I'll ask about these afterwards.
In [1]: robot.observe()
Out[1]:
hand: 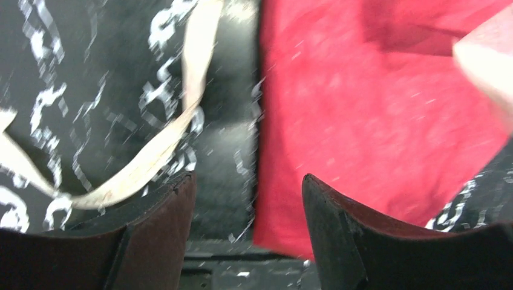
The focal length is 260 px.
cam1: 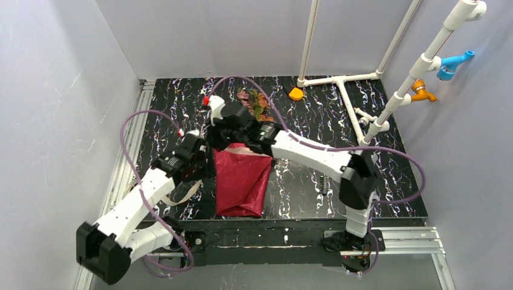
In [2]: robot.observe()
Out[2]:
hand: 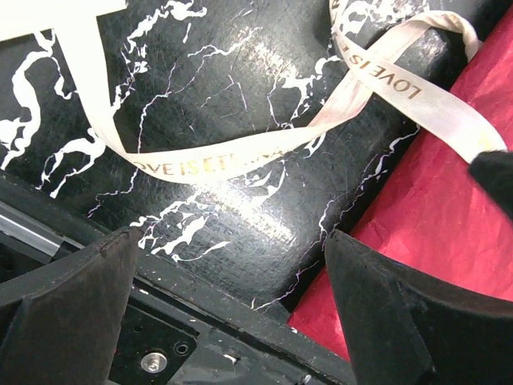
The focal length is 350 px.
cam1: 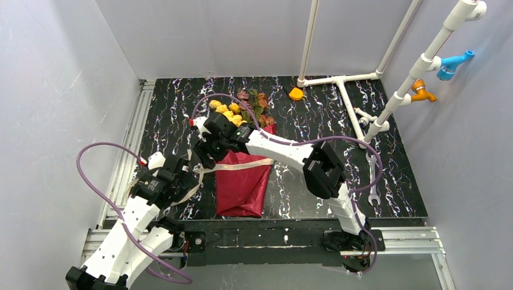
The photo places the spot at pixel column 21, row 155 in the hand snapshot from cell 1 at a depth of 21.7 cm.
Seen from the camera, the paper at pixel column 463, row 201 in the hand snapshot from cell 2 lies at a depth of 23.8 cm.
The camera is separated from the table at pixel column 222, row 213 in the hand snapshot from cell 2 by 24.6 cm.
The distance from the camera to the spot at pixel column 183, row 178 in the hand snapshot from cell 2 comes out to 21.7 cm.
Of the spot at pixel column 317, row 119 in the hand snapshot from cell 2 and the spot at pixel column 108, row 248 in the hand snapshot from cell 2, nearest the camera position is the spot at pixel column 108, row 248 in the hand snapshot from cell 2.
